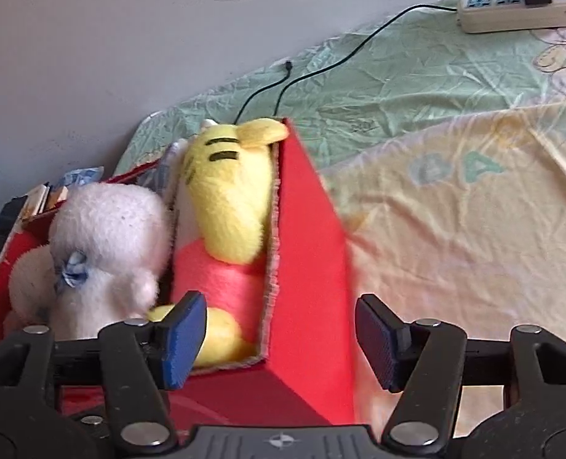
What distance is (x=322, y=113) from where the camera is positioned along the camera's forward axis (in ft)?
1.76

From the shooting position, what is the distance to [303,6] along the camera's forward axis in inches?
24.72

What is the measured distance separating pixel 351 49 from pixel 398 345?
59.1cm

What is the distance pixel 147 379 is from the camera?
0.07 m

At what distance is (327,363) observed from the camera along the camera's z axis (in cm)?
25.8

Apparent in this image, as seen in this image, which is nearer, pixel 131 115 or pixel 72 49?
pixel 72 49

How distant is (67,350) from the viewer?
0.09m

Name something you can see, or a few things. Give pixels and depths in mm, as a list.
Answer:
- white power strip [520,8]: 446 mm
- red cardboard box [314,282]: 273 mm
- pink shirt [227,284]: 228 mm
- blue checked bow [73,271]: 238 mm

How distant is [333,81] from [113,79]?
394 millimetres

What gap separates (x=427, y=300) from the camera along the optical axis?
313mm

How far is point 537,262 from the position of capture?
0.29 m

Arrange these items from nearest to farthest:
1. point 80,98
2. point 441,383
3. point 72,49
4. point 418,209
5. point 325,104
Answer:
point 441,383 → point 418,209 → point 325,104 → point 72,49 → point 80,98

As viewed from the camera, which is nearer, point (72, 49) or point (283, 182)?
point (283, 182)

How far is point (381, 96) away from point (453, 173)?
0.17 m

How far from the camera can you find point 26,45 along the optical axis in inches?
26.48

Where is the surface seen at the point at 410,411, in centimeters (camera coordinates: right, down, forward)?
(1.9, 2.8, 6.5)

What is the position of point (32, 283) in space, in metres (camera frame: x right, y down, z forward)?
(-0.173, 0.041, 0.284)

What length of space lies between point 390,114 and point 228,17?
32.8 centimetres
